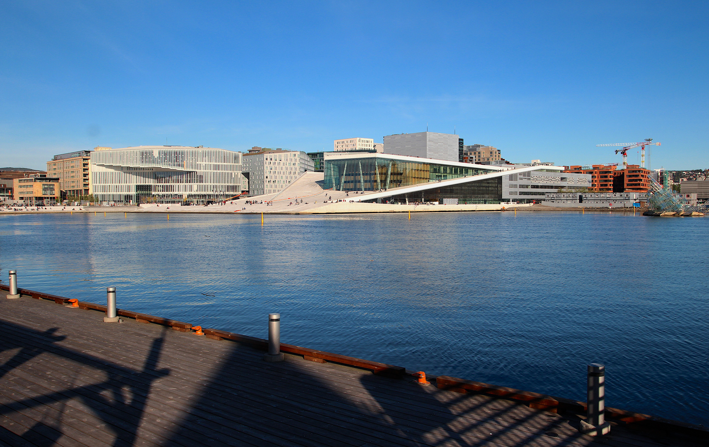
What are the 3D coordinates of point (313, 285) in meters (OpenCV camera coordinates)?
(-1.92, 2.87, 22.00)

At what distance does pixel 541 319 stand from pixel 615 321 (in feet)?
7.89

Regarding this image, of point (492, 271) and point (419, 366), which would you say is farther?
point (492, 271)

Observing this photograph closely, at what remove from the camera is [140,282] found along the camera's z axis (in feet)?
74.9

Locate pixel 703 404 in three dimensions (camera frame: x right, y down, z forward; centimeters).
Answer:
(680, 353, 926)

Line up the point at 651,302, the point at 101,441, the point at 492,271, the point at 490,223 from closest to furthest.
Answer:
the point at 101,441 → the point at 651,302 → the point at 492,271 → the point at 490,223

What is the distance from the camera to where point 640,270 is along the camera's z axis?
2739 cm

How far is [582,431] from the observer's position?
18.7 feet

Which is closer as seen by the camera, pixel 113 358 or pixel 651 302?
pixel 113 358

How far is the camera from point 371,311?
16.7 m

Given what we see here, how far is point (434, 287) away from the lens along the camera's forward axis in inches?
852

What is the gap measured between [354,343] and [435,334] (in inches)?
104

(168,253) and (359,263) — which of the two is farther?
(168,253)

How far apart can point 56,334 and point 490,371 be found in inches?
375

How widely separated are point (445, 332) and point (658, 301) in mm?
10794

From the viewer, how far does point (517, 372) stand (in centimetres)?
1079

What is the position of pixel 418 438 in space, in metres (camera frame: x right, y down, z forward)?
(0.75, 2.55, 5.61)

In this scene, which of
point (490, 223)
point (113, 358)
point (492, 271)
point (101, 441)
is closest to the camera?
point (101, 441)

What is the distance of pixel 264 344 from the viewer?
9055 mm

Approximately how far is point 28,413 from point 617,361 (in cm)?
1222

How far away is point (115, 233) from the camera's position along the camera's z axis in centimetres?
5578

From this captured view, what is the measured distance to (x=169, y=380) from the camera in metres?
7.50

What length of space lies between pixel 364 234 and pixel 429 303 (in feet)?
111
